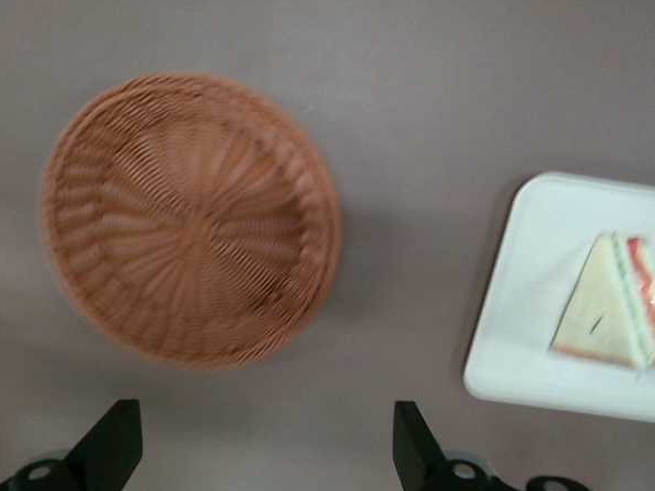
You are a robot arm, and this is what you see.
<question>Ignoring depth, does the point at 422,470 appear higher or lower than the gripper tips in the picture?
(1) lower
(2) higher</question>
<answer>(1)</answer>
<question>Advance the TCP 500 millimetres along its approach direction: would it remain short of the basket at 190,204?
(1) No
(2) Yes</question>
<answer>(1)</answer>
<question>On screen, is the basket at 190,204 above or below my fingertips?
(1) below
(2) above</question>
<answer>(2)</answer>
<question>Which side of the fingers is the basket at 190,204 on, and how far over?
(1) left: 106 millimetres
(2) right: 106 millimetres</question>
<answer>(1)</answer>
